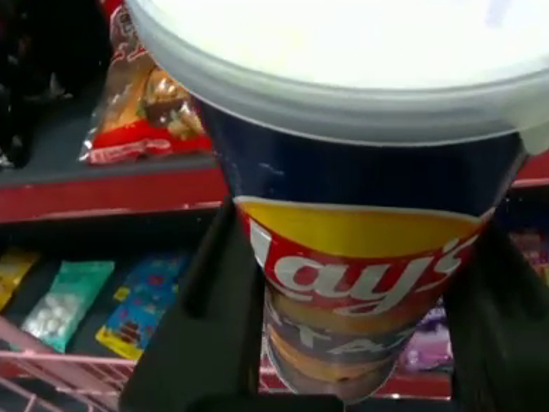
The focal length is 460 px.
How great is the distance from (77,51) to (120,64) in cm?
26.7

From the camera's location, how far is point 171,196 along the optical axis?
1.601ft

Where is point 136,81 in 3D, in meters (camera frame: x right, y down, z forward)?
(-0.150, -0.137, 0.518)

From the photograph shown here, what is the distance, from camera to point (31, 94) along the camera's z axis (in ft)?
2.242

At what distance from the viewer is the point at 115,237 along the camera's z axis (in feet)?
3.484

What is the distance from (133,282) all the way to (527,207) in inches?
29.71

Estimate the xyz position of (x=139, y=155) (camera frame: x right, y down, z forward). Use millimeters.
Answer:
(-145, -55, 511)

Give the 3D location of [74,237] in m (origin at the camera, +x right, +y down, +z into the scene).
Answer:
(-0.457, 0.073, 1.099)

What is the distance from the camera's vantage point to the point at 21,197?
558 mm

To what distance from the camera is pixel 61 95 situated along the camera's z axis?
708 mm

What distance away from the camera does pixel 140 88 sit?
511mm

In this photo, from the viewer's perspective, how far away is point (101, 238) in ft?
3.515

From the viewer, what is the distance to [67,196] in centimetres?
53.4

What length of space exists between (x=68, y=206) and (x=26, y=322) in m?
0.517

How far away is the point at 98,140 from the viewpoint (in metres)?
0.524

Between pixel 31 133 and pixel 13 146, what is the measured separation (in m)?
0.051

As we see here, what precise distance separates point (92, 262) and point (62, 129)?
0.446 metres
